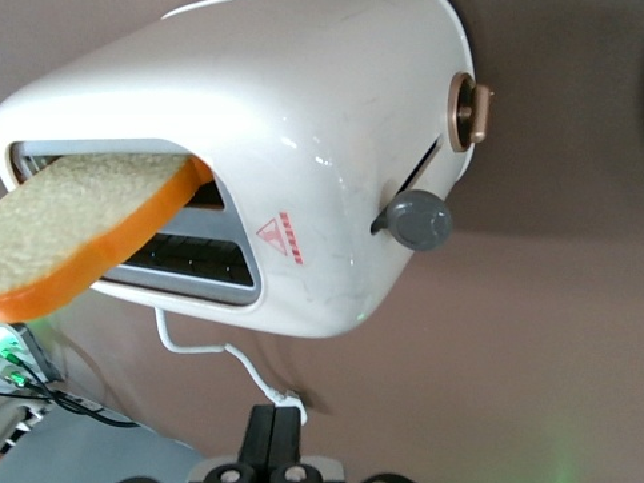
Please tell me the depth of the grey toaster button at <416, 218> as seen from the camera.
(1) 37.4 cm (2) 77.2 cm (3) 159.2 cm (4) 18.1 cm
(4)
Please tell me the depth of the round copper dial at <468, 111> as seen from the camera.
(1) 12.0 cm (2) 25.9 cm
(2)
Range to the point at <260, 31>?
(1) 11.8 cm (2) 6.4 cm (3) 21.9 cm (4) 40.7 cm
(3)
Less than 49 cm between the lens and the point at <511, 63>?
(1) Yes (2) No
(1)
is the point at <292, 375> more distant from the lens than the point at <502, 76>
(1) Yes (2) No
(1)
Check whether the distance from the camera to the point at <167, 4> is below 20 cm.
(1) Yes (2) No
(2)
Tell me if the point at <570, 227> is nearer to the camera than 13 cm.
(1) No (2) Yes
(1)
